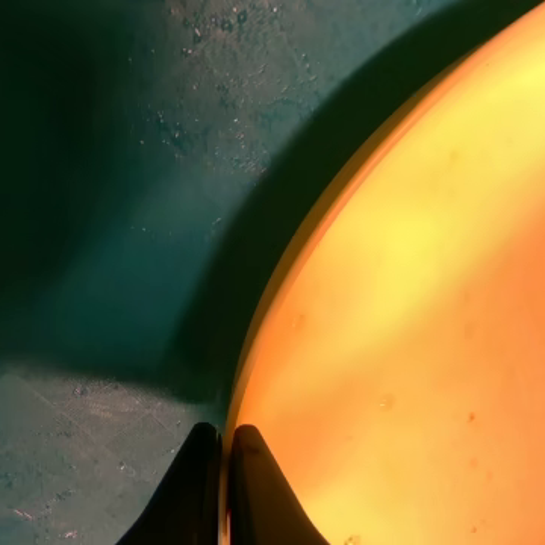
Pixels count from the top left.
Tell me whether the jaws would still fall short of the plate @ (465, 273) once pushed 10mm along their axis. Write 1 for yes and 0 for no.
1
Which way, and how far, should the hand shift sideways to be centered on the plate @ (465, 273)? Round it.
5cm right
